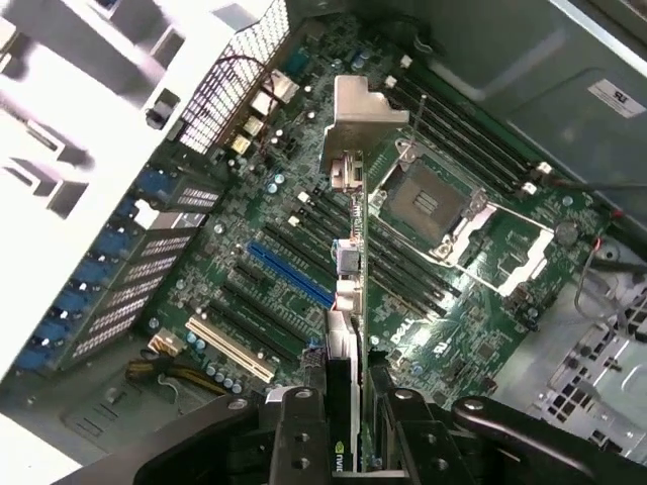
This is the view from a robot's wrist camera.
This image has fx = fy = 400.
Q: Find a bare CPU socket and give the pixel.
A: (430, 201)
